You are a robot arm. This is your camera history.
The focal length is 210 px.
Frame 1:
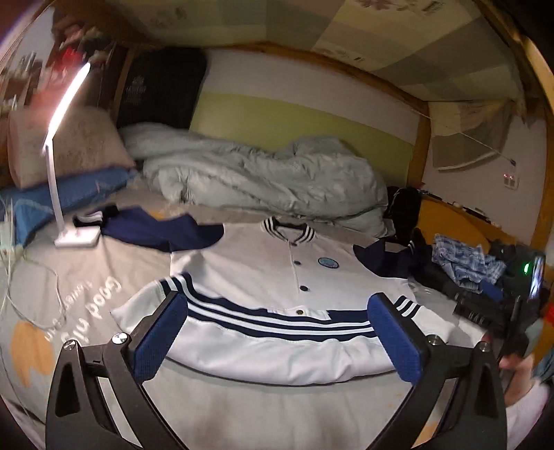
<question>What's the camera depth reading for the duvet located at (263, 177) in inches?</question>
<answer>Around 34.7 in</answer>
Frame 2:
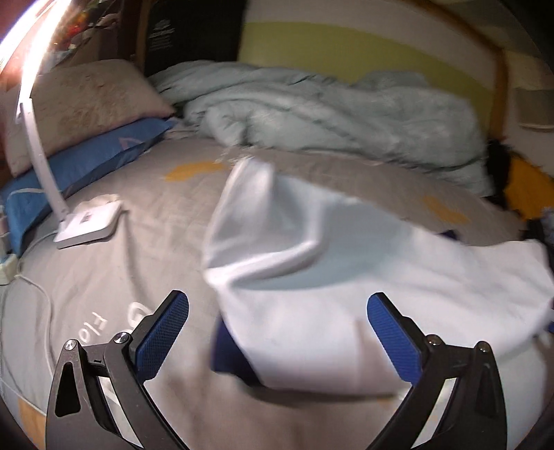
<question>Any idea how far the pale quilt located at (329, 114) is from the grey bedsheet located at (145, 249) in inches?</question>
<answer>Around 21.1 in</answer>
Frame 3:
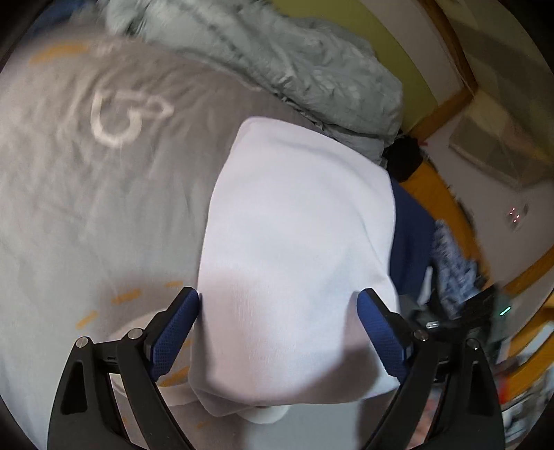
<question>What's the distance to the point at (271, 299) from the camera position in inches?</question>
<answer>Around 4.3 in</answer>
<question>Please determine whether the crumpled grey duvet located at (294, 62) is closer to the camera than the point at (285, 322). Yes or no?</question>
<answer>No</answer>
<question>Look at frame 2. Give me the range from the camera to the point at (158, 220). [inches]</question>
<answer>Around 10.9 in</answer>
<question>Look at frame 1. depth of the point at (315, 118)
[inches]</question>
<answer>Around 42.8 in</answer>
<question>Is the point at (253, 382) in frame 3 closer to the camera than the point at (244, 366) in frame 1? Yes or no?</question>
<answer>Yes</answer>
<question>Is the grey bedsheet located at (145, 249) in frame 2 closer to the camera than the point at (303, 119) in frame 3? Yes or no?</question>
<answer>Yes</answer>
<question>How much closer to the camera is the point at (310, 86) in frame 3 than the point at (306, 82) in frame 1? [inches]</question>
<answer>21.6 in</answer>
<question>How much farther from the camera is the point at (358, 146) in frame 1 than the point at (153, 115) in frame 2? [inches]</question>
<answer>22.6 in</answer>
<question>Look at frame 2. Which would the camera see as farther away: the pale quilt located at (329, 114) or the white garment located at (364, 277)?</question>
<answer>The pale quilt</answer>
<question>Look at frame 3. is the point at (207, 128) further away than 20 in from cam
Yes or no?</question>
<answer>No</answer>
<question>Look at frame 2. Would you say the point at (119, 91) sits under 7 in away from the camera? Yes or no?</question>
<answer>No</answer>
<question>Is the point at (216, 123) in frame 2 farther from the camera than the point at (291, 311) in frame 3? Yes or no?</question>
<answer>Yes</answer>
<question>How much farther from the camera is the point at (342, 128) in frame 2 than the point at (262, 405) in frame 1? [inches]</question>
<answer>13.3 in</answer>
